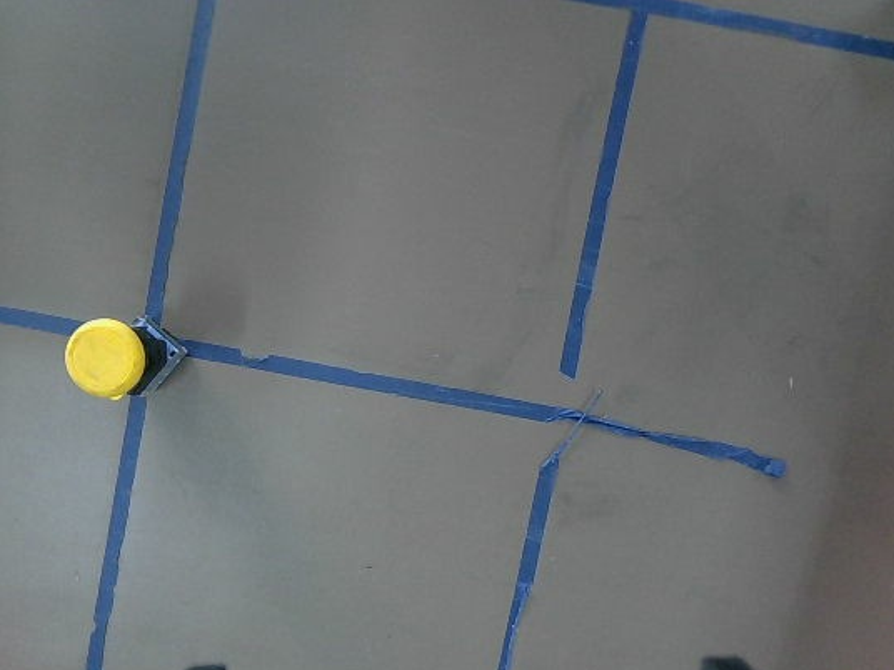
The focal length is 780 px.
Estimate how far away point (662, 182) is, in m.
0.442
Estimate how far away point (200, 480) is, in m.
0.453
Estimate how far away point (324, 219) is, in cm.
44.5
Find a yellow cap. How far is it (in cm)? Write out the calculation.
Pixel: (104, 352)
Edge pixels: (76, 330), (133, 386)
Size in pixels = √((133 - 76)² + (386 - 330)²) = 80 px
True size ≈ 3.8 cm
Distance = focal length · true size / size in pixels = 780 · 3.8 / 80 = 37.0 cm
